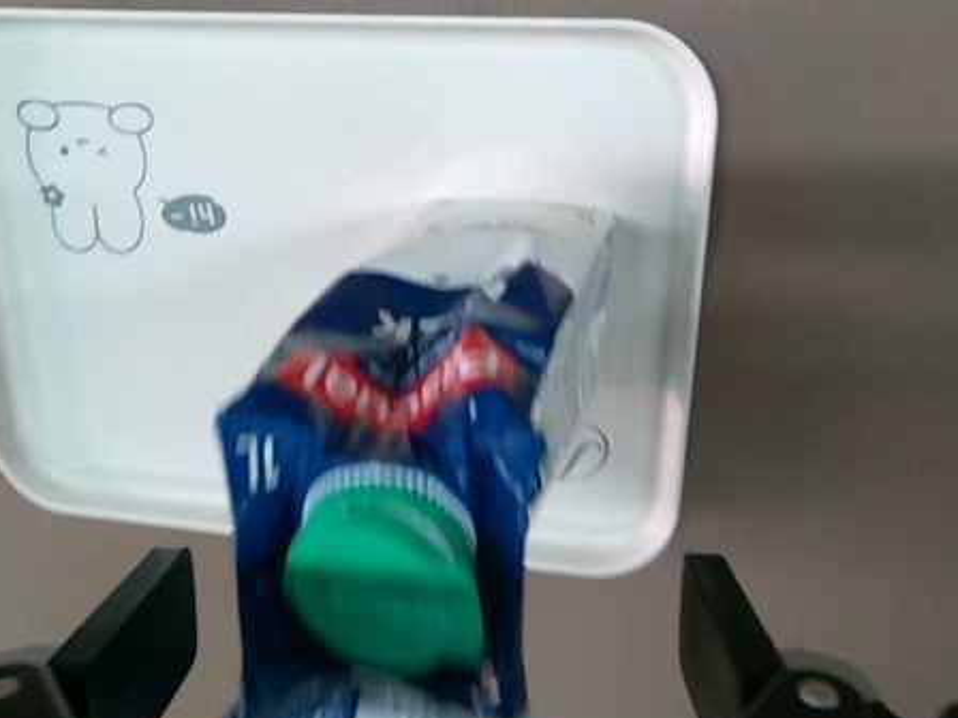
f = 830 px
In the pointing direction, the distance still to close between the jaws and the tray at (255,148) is 17.4 cm.
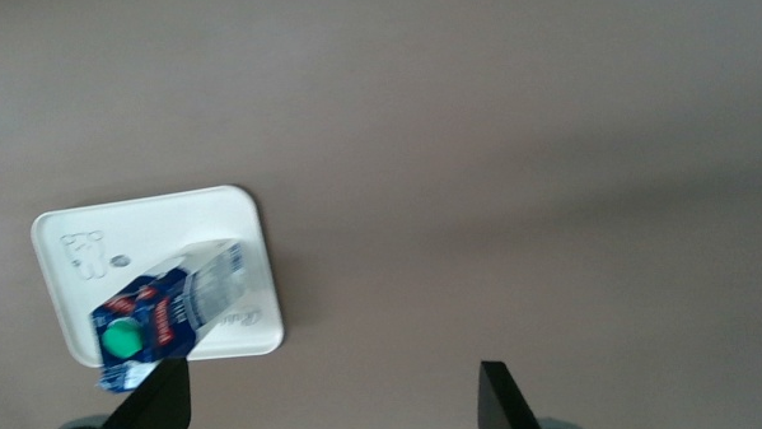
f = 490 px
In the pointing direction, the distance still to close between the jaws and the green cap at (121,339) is 24.9 cm.
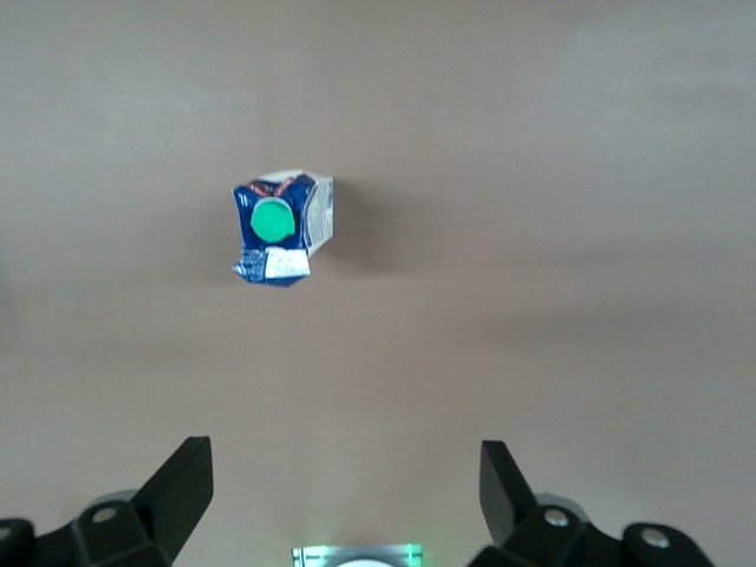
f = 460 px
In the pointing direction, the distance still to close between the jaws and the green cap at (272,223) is 20.4 cm.
